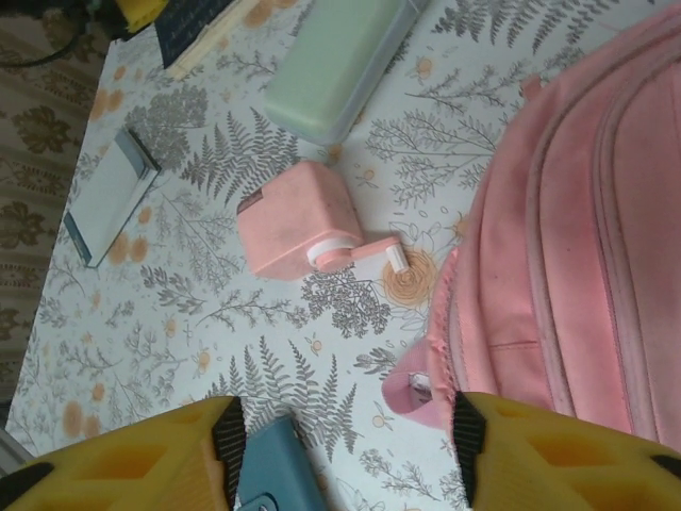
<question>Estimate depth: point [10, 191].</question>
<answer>567 millimetres</answer>
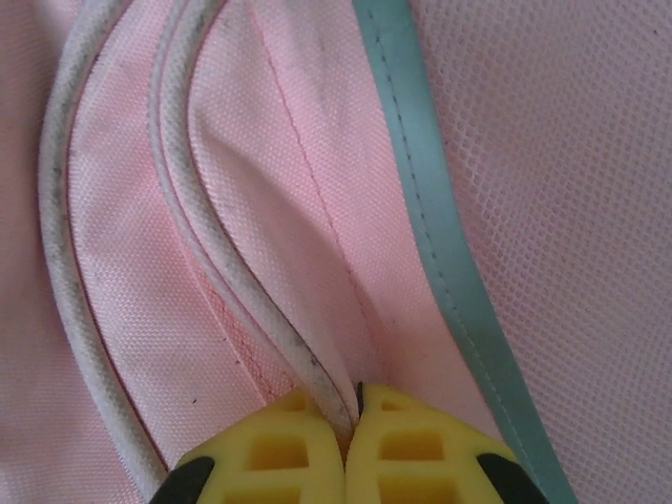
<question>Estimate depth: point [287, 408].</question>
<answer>79 millimetres</answer>
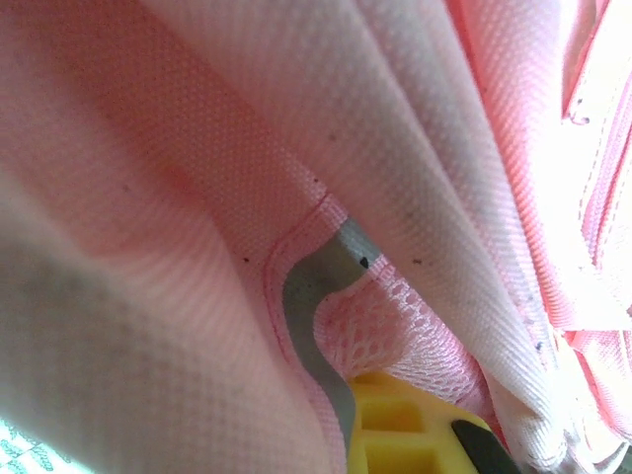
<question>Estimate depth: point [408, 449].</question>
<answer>58 millimetres</answer>
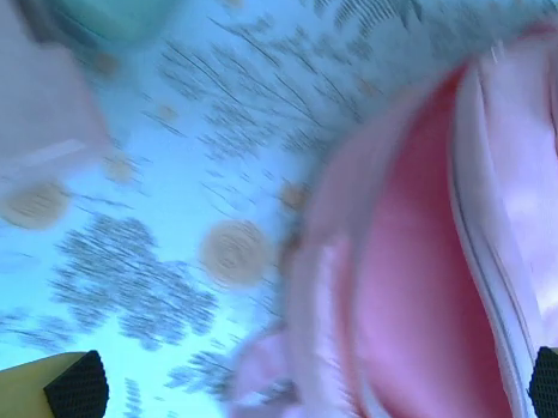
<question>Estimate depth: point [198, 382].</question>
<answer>254 millimetres</answer>
